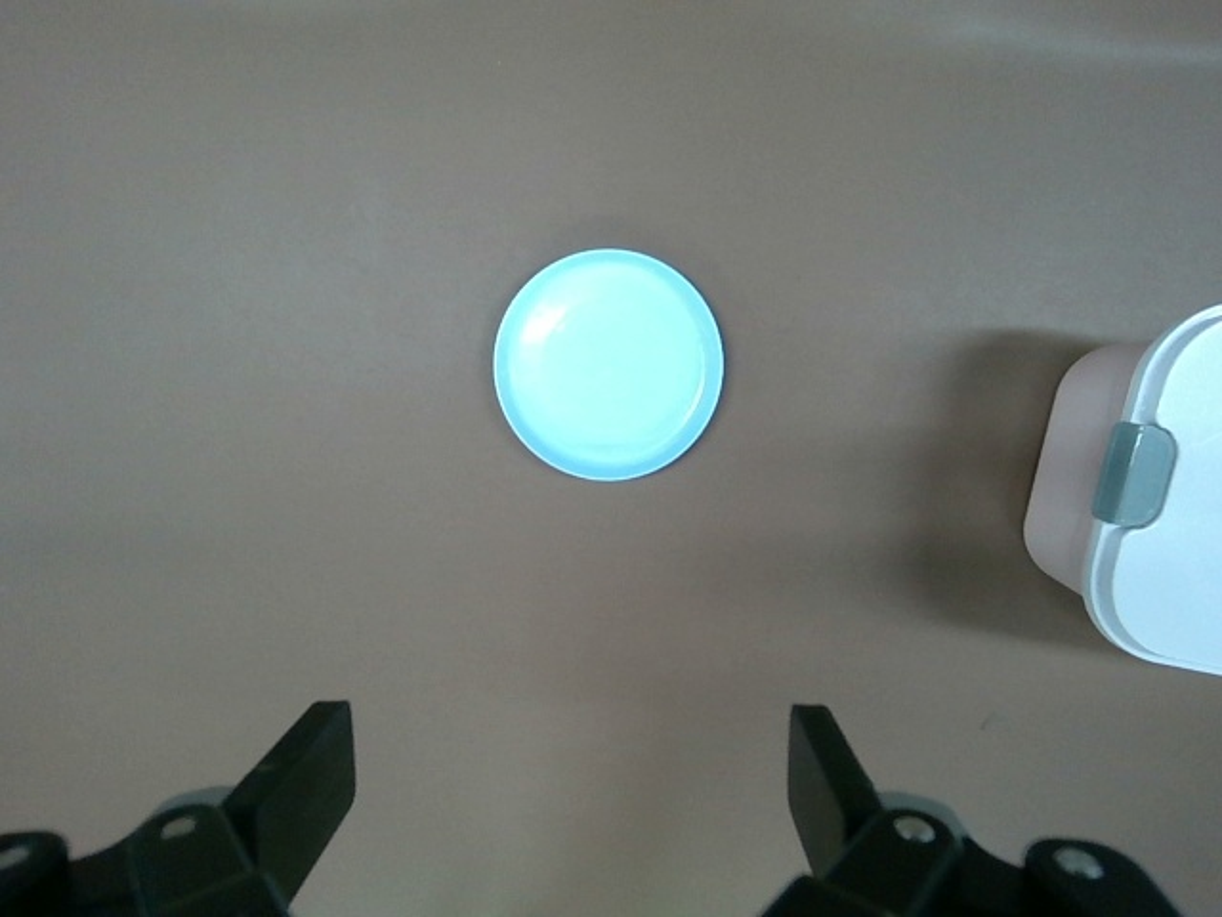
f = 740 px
The range from the camera to the light-blue plate is 60.9 cm.
The true width of the light-blue plate is 18.5 cm.
